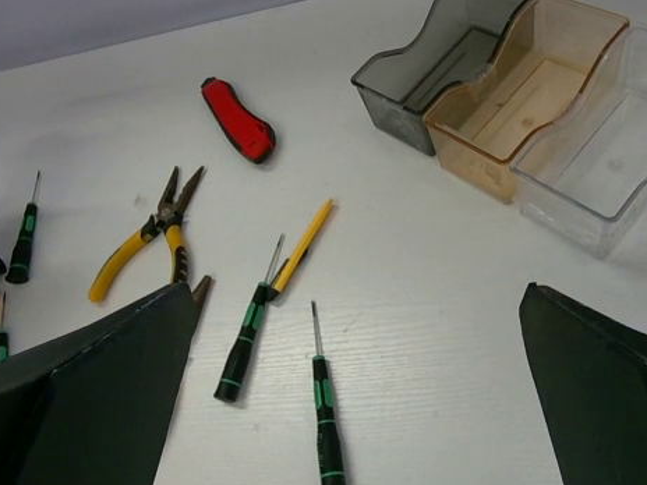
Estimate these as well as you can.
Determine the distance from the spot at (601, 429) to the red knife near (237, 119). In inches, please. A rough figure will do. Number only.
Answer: 19
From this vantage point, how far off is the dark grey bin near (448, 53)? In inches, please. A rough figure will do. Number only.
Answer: 21
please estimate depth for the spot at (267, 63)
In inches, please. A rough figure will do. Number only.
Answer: 24
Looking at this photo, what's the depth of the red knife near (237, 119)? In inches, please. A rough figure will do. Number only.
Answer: 21
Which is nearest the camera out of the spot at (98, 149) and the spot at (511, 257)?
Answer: spot at (511, 257)
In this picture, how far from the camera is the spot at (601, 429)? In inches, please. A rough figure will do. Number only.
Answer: 4
